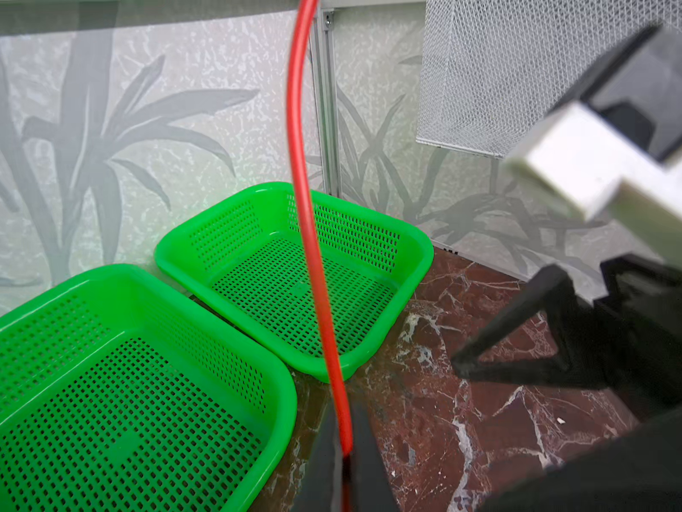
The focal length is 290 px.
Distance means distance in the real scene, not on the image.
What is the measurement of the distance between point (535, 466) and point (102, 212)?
595mm

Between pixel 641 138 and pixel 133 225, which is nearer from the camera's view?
pixel 641 138

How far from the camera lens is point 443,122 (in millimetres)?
392

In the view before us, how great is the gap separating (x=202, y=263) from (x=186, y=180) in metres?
0.130

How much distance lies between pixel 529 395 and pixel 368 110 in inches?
20.80

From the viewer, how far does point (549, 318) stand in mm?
154

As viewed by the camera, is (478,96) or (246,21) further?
(246,21)

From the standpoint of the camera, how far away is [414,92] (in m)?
0.514

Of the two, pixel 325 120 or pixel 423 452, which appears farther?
pixel 325 120

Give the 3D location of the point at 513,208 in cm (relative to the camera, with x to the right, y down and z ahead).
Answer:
(30.8, -8.0, 50.4)

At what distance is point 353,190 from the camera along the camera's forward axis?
28.29 inches

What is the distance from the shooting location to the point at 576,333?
15.2 centimetres

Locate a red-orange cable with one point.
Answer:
(302, 186)

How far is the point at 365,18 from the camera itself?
0.500m

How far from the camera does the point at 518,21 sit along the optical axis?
11.70 inches

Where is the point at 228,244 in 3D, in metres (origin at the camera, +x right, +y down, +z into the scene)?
(-0.206, -0.020, 0.531)

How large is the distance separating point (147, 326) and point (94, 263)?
108 mm

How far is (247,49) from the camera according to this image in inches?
18.72
